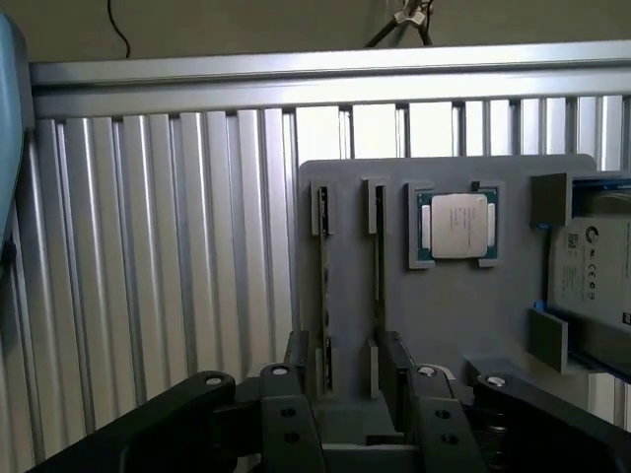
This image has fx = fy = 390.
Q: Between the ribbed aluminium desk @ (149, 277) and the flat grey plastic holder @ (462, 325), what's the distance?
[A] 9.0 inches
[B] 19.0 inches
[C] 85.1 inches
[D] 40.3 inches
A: A
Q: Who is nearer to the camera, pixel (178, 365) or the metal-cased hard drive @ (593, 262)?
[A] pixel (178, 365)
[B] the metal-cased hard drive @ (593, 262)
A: B
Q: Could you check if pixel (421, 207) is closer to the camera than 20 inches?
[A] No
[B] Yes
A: B
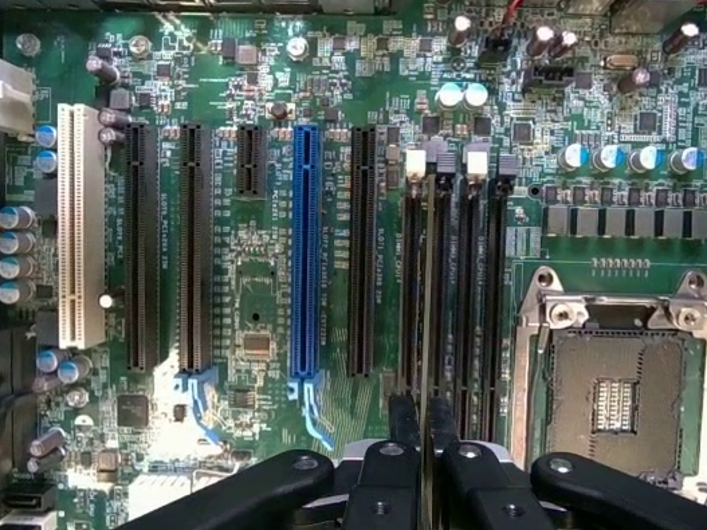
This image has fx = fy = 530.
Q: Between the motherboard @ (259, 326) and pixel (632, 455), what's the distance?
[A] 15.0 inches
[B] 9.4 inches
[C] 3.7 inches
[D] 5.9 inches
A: D
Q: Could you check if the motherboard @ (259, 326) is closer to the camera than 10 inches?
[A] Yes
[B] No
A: A
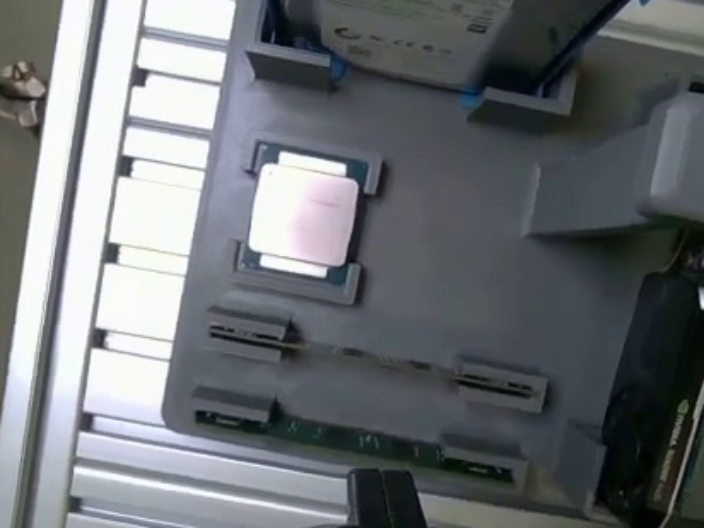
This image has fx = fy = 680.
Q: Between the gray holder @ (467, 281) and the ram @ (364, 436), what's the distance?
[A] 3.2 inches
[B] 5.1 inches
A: A
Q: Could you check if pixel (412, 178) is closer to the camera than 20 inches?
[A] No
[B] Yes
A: B
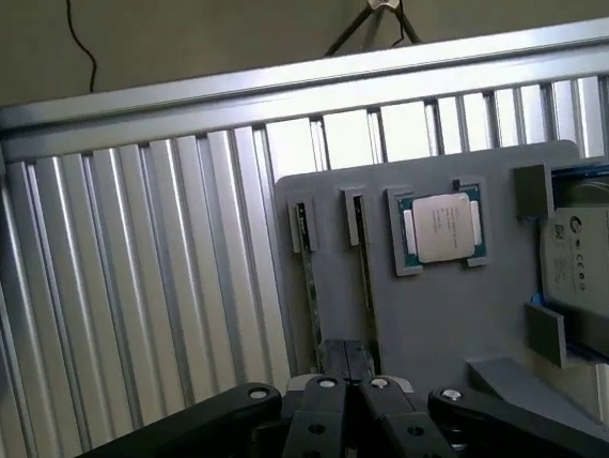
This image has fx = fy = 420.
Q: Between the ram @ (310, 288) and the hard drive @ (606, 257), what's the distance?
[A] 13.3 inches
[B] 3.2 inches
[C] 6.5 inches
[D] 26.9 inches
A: C
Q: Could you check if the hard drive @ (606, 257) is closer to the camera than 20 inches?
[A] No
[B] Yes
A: B
